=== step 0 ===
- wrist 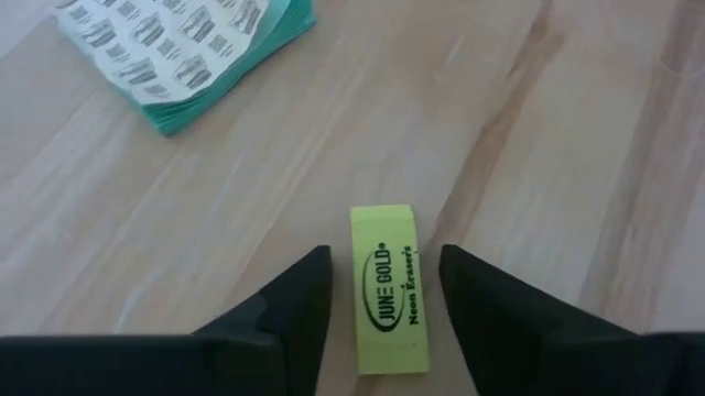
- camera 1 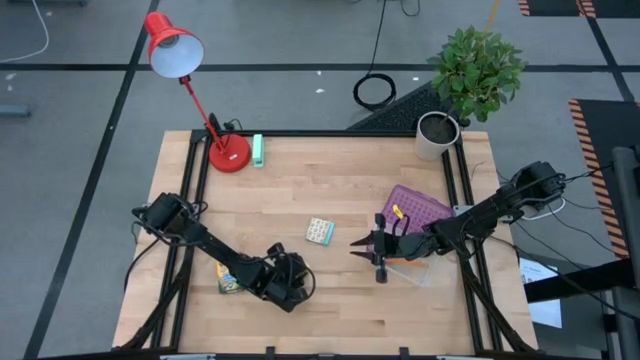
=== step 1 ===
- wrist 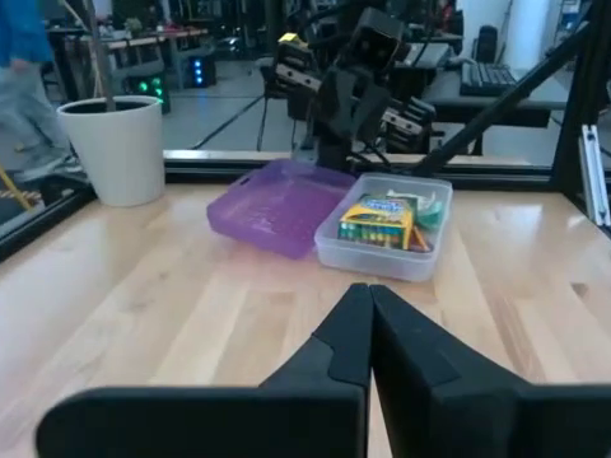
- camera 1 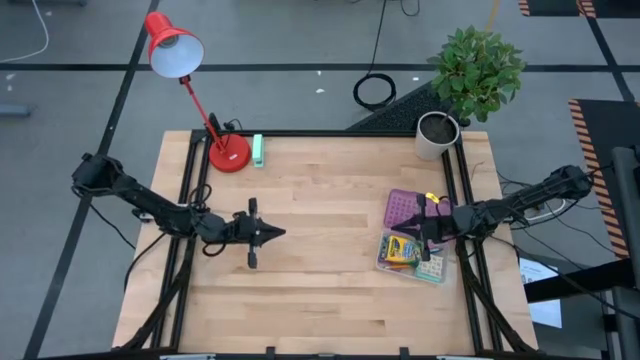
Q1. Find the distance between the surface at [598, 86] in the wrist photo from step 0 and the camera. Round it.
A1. Close to 12 cm.

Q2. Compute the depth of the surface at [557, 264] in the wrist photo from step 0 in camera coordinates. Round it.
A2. That's 11 cm.

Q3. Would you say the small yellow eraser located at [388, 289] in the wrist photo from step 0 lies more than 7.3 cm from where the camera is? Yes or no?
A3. yes

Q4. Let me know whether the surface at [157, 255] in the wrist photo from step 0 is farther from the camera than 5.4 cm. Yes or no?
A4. yes

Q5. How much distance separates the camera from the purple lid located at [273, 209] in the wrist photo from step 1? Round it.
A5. 55 cm or so.

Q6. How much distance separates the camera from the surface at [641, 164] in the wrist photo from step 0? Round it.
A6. Around 11 cm.

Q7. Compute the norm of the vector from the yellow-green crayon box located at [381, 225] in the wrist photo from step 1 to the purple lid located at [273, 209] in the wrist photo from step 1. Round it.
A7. 17 cm or so.

